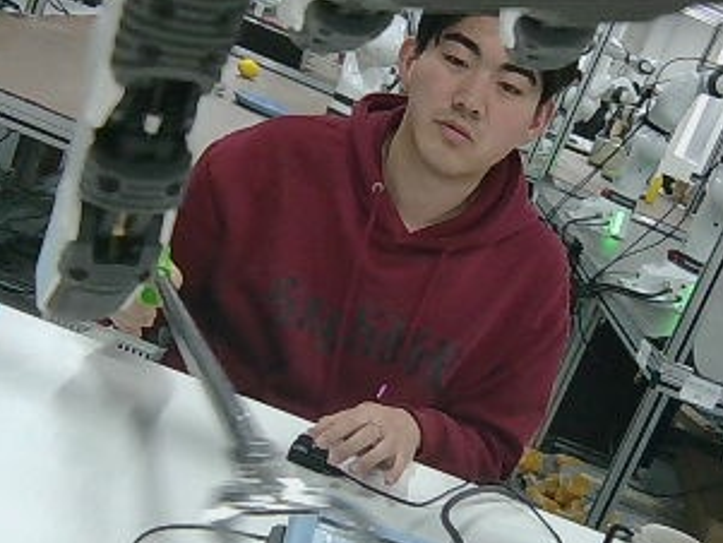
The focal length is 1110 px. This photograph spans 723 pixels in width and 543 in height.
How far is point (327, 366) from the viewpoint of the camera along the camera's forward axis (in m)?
1.355

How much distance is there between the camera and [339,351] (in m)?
1.352

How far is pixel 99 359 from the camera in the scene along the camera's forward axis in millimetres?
1206

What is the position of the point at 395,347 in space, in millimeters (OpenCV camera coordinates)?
(41, 92, 1347)

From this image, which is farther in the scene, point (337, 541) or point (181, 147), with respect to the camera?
point (337, 541)

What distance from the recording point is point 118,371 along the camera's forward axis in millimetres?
1191

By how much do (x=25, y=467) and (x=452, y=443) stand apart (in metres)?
0.517

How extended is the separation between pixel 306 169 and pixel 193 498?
1.608ft

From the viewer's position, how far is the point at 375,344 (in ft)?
4.420

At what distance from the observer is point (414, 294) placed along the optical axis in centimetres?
133.8

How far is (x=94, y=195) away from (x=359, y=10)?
4.8 centimetres

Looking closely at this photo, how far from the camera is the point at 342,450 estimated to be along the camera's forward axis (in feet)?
3.663

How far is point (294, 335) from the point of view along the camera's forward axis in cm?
135.1

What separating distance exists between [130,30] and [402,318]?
1.205 m

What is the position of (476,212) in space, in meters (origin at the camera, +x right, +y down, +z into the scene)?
(0.139, -0.071, 1.332)

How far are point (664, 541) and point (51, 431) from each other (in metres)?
0.591

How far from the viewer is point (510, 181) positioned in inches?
52.79

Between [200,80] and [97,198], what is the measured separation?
24 mm

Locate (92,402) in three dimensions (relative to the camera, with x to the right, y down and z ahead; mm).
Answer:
(-260, 128, 1103)
